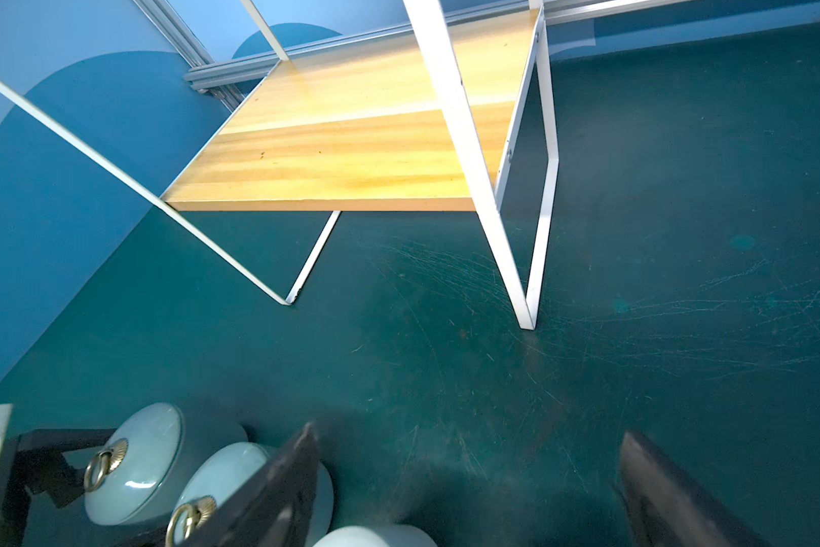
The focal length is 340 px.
Please estimate how far the lid at (149,430) lies ahead of the gripper tips along its pointing axis.
Answer: Approximately 116 mm
For the lid at (149,430), what's the left/right correction for the gripper?
Answer: Left: 240 mm
